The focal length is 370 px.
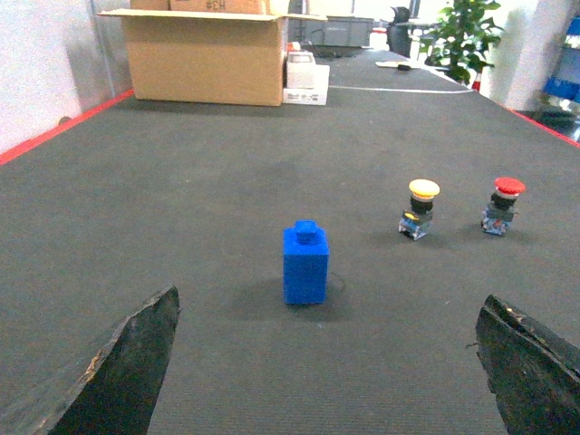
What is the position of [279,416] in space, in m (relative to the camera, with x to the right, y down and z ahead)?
(-0.016, 0.156, 0.298)

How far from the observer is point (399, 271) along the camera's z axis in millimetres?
460

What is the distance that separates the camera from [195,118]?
1.016 m

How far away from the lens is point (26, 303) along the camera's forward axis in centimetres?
39.7

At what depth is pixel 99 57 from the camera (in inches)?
43.54

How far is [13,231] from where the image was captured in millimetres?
514

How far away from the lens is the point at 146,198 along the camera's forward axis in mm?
611

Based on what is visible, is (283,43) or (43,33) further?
(283,43)

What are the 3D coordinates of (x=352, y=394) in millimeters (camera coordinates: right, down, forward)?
(46, 147, 317)

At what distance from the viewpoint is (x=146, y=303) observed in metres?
0.088

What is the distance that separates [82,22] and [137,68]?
0.172 meters

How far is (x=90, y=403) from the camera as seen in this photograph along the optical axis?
6.5 cm

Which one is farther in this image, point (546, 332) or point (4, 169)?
point (4, 169)

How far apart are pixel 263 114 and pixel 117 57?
577 millimetres

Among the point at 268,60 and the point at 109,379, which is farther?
the point at 268,60

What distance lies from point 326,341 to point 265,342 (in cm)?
6.1

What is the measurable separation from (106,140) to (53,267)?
0.495 m

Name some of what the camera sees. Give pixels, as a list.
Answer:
- cardboard box (206, 56)
